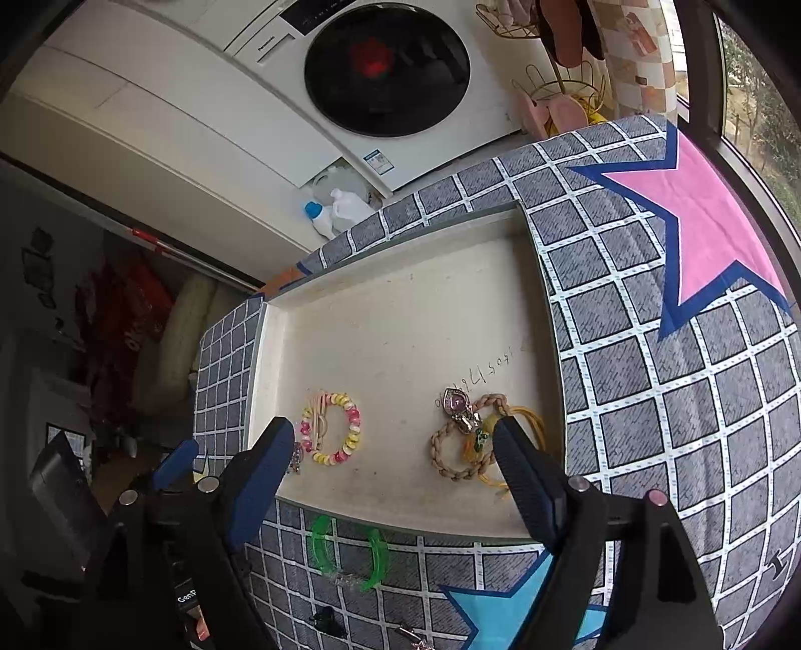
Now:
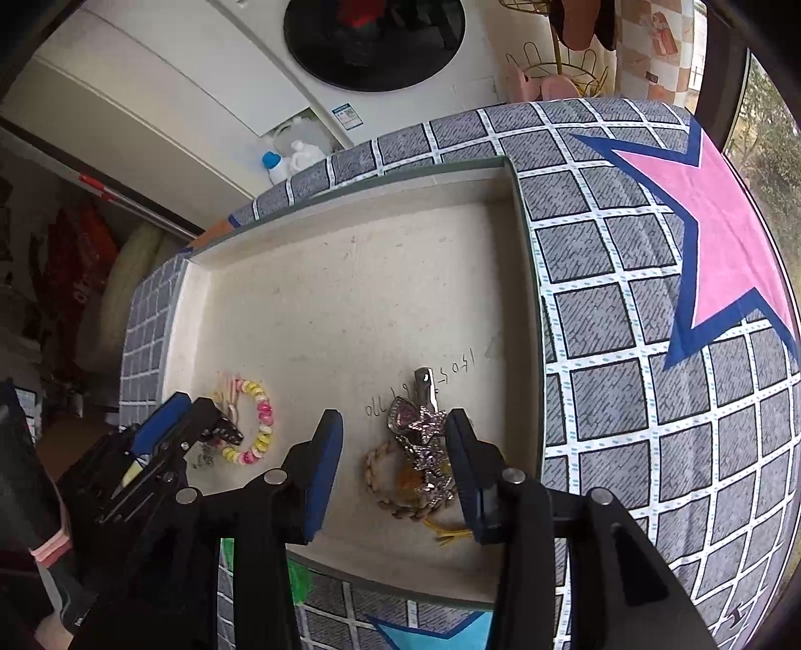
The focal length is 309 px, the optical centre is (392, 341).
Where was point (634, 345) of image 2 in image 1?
[631, 326]
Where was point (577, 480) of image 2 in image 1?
[601, 436]
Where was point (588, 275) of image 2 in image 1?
[590, 280]
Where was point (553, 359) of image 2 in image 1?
[571, 346]
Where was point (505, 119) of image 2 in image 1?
[516, 163]
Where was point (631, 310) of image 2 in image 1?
[625, 300]
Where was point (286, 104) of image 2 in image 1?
[320, 156]
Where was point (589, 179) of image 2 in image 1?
[585, 203]
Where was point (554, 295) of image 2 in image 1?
[566, 299]
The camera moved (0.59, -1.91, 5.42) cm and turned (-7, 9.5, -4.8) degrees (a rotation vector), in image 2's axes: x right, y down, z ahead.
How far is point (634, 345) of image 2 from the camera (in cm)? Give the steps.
In image 1: (631, 326)
Lens distortion: too large to triangulate
Depth ≈ 11.5 cm
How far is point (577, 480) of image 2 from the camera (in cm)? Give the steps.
In image 1: (601, 436)
Lens distortion: too large to triangulate
Depth ≈ 11.4 cm
